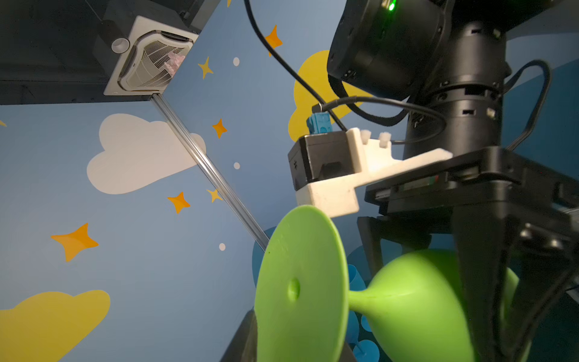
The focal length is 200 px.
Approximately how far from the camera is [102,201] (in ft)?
1.57

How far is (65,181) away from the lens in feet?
1.45

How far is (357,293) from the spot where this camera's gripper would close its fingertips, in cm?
4.1

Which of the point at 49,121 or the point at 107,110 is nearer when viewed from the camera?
the point at 49,121

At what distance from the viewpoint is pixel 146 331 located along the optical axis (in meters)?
0.44

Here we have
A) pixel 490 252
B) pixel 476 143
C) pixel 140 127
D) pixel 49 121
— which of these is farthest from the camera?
pixel 140 127

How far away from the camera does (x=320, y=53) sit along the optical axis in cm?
53.3

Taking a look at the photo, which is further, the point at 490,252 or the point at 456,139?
the point at 456,139

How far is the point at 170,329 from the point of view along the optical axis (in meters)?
0.48

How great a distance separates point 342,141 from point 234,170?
685 mm

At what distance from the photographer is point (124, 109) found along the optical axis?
613mm

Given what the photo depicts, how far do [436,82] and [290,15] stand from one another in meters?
0.54

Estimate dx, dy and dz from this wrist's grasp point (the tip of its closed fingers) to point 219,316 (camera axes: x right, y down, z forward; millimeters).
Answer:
(-189, 259, 494)

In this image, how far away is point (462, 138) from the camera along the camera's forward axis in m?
0.12

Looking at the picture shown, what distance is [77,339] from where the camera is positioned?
1.191 feet

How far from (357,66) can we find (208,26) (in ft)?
2.11

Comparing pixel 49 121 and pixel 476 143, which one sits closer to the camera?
pixel 476 143

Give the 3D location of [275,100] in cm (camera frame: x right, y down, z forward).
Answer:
(-3.0, -28.5, 61.3)

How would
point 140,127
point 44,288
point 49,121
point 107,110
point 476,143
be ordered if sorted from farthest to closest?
point 140,127 > point 107,110 > point 49,121 > point 44,288 > point 476,143

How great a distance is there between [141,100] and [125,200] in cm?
35.4

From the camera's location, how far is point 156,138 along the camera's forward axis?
66.0 cm

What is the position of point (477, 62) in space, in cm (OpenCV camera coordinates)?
(12.1, -8.2, 12.9)

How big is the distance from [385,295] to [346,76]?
0.14 metres

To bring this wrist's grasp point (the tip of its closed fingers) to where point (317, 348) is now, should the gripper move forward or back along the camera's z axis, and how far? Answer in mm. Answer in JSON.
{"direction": "back", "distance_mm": 26}

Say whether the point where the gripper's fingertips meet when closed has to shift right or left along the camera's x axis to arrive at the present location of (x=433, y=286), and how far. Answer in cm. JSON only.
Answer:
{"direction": "right", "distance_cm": 7.9}

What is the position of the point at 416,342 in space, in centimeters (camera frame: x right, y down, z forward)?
(6.5, 6.5, 10.0)

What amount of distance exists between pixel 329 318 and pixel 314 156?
7.3 cm
